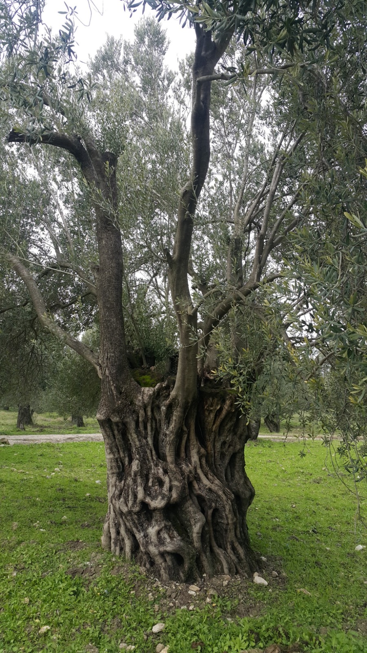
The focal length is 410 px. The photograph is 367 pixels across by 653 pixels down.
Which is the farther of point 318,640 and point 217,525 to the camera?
point 217,525

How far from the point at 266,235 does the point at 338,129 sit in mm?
3570

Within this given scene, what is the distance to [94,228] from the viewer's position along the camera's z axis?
28.4 ft

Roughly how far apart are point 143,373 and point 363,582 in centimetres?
508

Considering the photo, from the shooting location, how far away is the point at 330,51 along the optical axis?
161 inches

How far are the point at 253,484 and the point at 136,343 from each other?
7153 mm

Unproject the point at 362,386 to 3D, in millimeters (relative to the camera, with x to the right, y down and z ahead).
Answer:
(1256, 422, 2850)

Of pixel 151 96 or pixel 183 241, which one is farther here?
pixel 151 96

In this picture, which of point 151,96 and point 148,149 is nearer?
point 148,149

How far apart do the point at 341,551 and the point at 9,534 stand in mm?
6233

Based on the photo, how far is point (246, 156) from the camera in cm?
809

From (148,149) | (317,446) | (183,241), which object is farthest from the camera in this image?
(317,446)

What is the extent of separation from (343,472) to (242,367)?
10665 mm

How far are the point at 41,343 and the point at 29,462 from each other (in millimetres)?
5725

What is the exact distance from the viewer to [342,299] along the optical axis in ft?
9.80

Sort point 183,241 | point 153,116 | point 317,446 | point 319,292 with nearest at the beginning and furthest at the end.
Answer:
1. point 319,292
2. point 183,241
3. point 153,116
4. point 317,446

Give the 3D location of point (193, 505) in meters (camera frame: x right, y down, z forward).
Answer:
(0.16, 2.79, 6.33)

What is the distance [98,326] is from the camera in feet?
32.4

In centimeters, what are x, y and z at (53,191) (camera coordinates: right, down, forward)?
(-307, -318, 957)

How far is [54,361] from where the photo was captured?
441 inches

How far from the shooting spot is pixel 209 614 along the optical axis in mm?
5238

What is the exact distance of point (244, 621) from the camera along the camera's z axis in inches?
198

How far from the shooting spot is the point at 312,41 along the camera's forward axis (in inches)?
155
